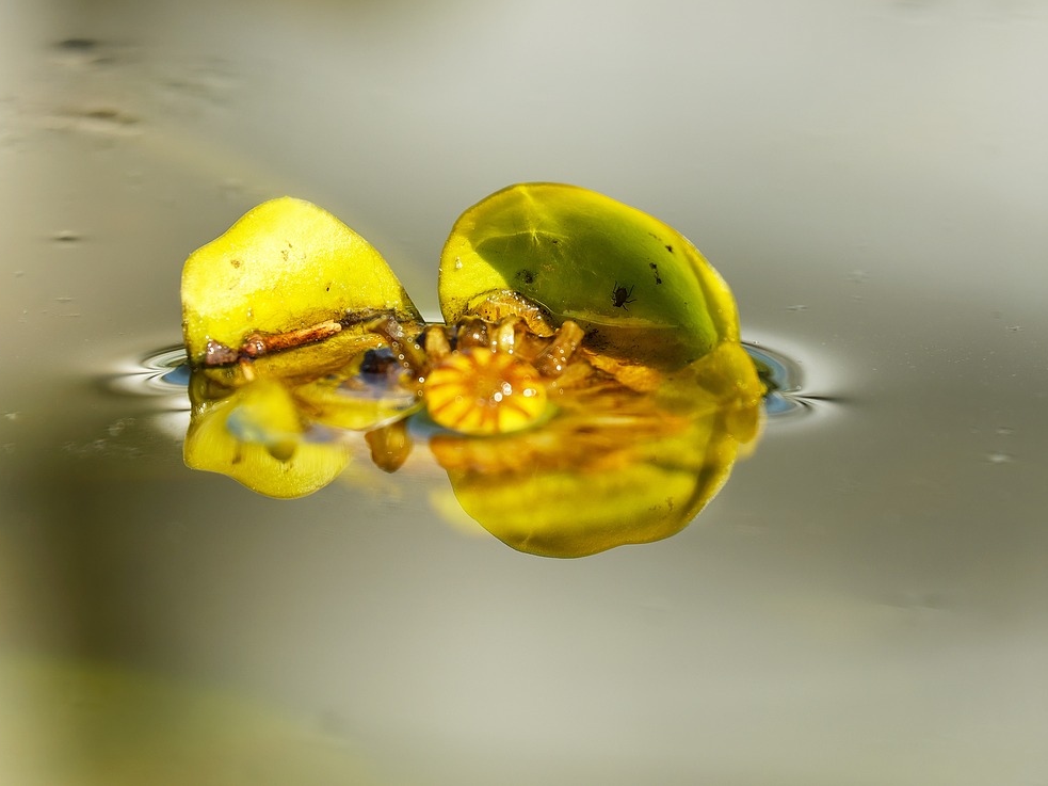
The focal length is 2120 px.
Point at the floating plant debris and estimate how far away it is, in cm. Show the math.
Pixel: (485, 388)
Endpoints: (187, 336), (763, 393)
Size in pixels = sqrt((763 - 187)^2 + (393 - 336)^2) = 579 px
Actual size ≈ 4.2 cm
Distance from the camera = focal length * actual size / size in pixels = 2120 * 4.2 / 579 = 15.4 cm
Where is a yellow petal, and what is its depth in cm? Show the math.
Pixel: (283, 278)
Endpoints: (182, 294), (384, 261)
Size in pixels = sqrt((384 - 182)^2 + (294 - 261)^2) = 205 px
Actual size ≈ 1.5 cm
Distance from the camera = focal length * actual size / size in pixels = 2120 * 1.5 / 205 = 15.5 cm
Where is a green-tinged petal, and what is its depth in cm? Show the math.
Pixel: (589, 271)
Endpoints: (455, 227), (736, 318)
Size in pixels = sqrt((736 - 455)^2 + (318 - 227)^2) = 295 px
Actual size ≈ 2.2 cm
Distance from the camera = focal length * actual size / size in pixels = 2120 * 2.2 / 295 = 15.8 cm
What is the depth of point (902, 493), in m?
0.148
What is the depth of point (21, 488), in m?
0.148
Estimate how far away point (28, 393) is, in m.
0.160
